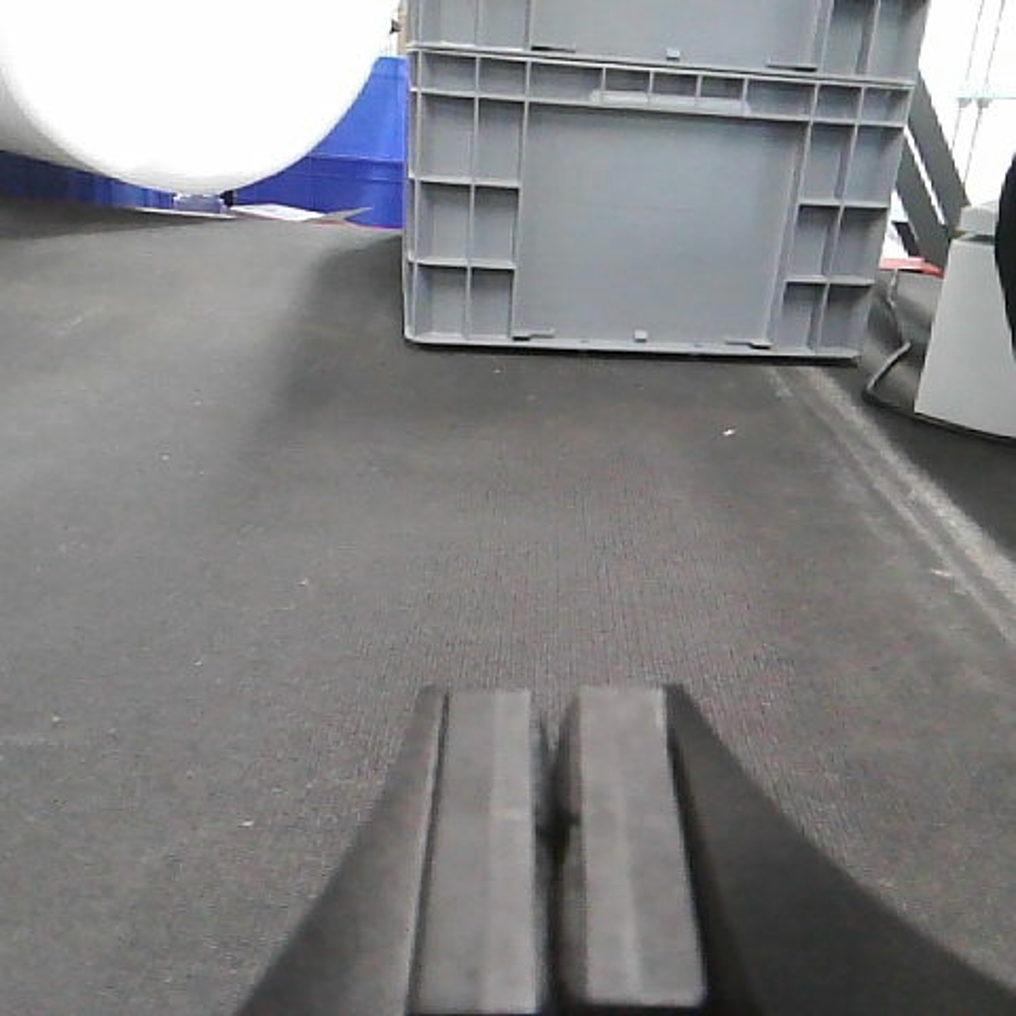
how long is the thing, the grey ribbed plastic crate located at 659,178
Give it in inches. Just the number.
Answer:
15.0
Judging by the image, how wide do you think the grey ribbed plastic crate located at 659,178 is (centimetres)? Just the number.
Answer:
21.9
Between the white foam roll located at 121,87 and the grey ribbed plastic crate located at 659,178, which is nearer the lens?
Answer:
grey ribbed plastic crate
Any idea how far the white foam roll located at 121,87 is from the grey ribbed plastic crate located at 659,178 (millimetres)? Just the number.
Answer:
674
